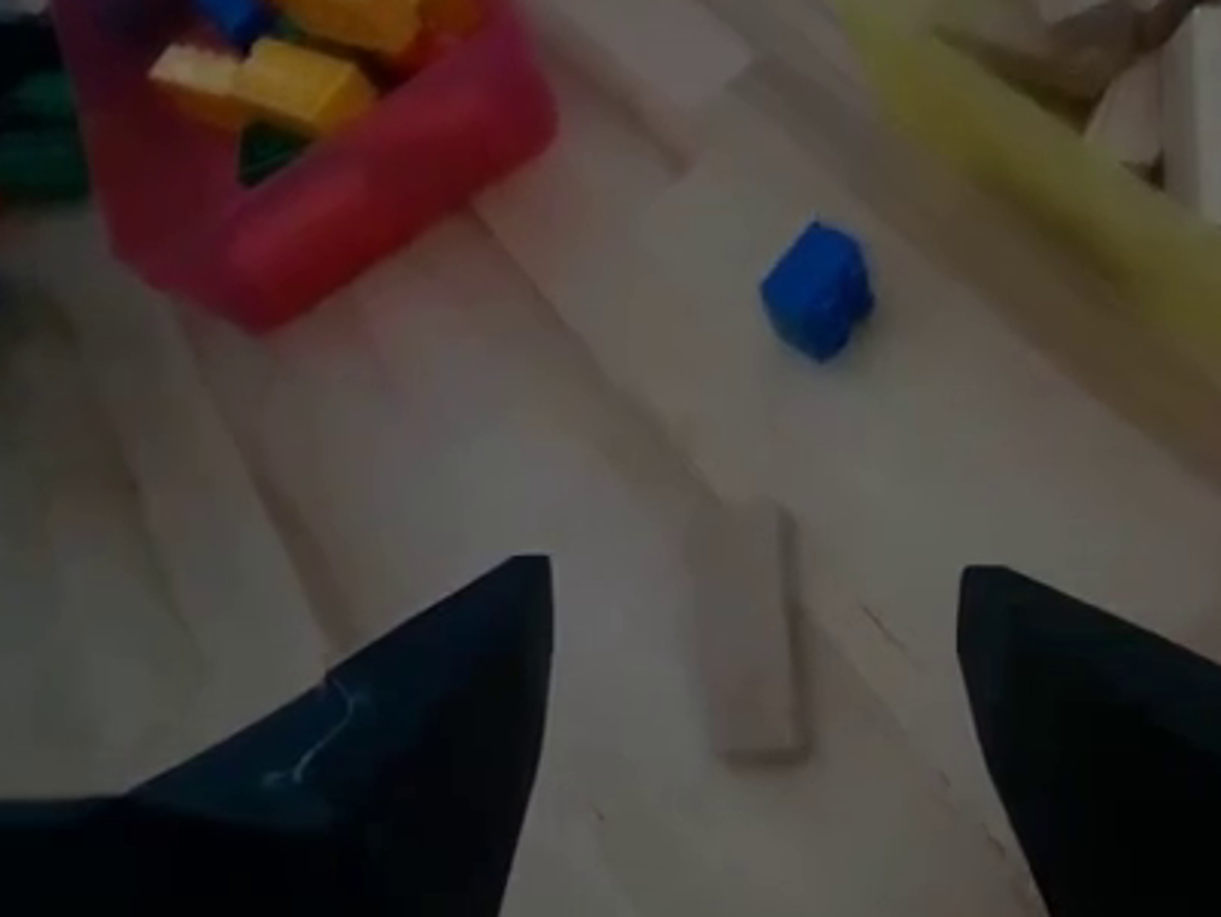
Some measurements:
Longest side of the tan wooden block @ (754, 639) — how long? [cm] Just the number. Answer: 7.9
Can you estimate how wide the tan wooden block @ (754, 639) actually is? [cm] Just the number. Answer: 3.0
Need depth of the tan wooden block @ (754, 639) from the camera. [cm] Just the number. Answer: 29.2
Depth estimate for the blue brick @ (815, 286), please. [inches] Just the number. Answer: 12.4
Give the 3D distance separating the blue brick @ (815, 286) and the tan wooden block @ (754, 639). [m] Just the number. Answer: 0.112
